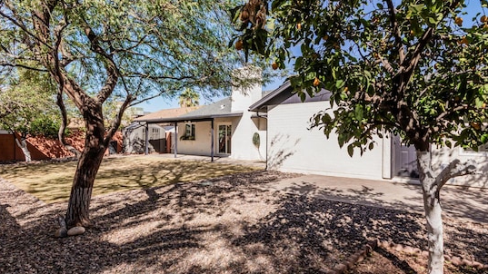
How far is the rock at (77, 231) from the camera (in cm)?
426.2
